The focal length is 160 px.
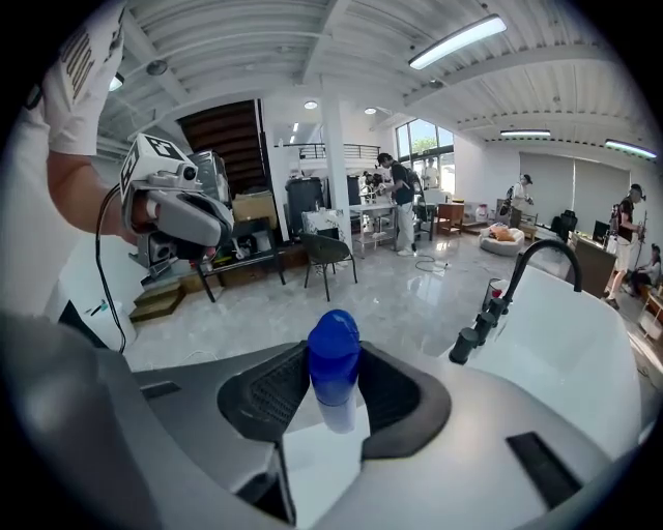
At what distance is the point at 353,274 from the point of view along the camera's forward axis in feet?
6.50

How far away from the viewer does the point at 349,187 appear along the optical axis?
2.50m

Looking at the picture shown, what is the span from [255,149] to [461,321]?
415.0 cm

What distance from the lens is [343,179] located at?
217.1 cm

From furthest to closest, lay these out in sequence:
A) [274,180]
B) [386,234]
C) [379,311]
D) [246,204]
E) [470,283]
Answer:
1. [386,234]
2. [274,180]
3. [246,204]
4. [470,283]
5. [379,311]

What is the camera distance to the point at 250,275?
217.7cm

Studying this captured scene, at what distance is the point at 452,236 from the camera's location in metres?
3.13

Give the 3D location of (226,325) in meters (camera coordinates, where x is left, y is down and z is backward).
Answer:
(1.049, 0.568, -1.284)

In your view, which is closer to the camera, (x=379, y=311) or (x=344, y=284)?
(x=379, y=311)

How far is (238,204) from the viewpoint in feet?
5.88

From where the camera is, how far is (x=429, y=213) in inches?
114.12

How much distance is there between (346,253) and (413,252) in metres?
1.47

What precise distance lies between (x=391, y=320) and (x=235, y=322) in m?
1.43

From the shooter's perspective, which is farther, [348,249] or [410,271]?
[410,271]

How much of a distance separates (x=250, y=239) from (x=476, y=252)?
3.89 m

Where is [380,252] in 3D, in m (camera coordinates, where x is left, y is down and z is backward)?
(-0.792, -0.257, -2.624)

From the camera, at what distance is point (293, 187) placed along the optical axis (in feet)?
7.41
